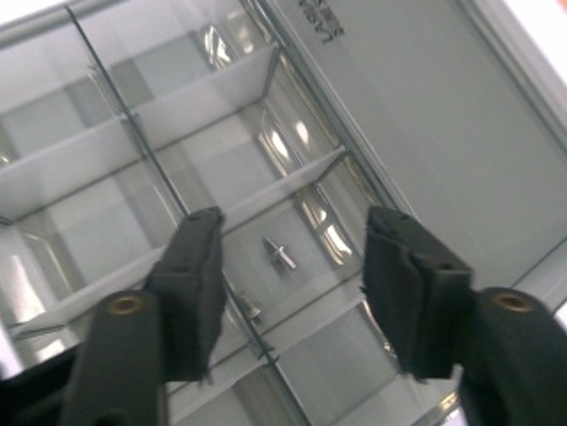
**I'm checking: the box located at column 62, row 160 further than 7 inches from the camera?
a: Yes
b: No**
b

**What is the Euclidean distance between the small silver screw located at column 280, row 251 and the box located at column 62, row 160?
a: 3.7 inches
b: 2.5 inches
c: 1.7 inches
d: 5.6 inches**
a

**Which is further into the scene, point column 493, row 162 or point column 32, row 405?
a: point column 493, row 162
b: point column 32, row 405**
a

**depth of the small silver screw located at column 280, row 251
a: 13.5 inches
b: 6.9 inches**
b

